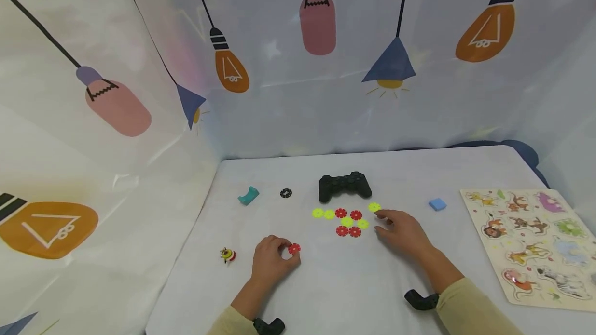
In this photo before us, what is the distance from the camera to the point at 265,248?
519 millimetres

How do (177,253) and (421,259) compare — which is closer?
(421,259)

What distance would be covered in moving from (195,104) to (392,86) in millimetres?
546

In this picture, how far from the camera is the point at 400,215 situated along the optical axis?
50.6 centimetres

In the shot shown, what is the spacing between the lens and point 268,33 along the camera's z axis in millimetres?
513

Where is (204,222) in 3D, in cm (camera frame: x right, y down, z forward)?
(-28.4, 18.9, 67.5)

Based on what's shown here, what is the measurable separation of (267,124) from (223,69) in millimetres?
213

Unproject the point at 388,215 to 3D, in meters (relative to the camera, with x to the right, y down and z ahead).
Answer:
(0.221, 0.130, 0.536)

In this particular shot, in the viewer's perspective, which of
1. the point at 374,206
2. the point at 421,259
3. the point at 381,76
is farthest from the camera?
the point at 374,206

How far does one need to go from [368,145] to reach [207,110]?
55.7 cm

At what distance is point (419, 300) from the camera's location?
42.0 cm

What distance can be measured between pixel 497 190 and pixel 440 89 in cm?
34.0

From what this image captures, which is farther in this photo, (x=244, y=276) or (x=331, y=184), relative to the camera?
(x=331, y=184)

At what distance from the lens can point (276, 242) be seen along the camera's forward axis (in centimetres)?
54.7

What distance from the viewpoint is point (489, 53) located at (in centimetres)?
51.4

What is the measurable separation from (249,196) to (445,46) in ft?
2.220

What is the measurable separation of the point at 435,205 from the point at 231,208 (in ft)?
1.928

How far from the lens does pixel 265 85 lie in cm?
61.7

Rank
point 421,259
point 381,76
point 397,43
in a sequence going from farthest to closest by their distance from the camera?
point 381,76, point 397,43, point 421,259

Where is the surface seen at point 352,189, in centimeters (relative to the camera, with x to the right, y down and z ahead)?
(15.9, 7.1, 64.0)

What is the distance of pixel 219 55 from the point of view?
572mm

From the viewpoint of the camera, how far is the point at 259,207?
27.20 inches
